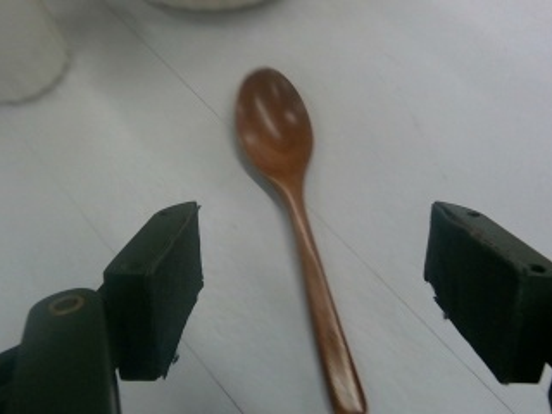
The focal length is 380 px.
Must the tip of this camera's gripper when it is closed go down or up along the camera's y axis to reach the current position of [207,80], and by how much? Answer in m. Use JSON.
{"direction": "up", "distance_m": 0.085}

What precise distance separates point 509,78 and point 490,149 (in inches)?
2.18

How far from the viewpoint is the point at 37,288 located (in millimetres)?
186

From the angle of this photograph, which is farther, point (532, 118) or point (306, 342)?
point (532, 118)

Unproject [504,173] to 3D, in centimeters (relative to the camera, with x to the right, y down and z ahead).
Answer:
(13.4, -2.0, 21.7)

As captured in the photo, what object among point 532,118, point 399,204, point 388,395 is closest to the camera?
point 388,395

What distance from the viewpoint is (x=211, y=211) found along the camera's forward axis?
0.662 ft

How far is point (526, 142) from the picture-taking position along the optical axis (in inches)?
8.82

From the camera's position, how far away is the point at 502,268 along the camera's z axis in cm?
7.3

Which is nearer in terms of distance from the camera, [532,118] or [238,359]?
[238,359]

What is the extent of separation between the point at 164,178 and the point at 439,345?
16.7 cm

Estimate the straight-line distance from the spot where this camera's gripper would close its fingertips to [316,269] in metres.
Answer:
0.079

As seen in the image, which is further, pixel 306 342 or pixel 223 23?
pixel 223 23

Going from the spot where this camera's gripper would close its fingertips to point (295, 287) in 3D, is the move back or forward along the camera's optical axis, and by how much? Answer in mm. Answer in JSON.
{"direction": "forward", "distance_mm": 79}

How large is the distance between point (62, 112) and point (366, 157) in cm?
17.7

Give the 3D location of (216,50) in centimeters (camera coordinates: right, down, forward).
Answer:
(-3.7, -9.7, 23.3)

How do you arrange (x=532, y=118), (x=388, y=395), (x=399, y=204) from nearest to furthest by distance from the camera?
(x=388, y=395)
(x=399, y=204)
(x=532, y=118)

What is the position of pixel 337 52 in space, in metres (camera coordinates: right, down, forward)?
(0.039, -0.098, 0.237)

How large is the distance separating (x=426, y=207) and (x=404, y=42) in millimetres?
113

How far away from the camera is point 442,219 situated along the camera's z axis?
0.094 metres

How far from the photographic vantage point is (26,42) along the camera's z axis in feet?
0.621

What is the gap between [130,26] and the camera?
0.237 meters

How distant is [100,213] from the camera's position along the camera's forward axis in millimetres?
199

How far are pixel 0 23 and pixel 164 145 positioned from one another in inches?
3.56

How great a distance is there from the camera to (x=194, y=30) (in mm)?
237

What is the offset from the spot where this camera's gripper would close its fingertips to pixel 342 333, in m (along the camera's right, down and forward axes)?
(0.022, 0.053, 0.068)

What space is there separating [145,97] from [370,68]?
138 mm
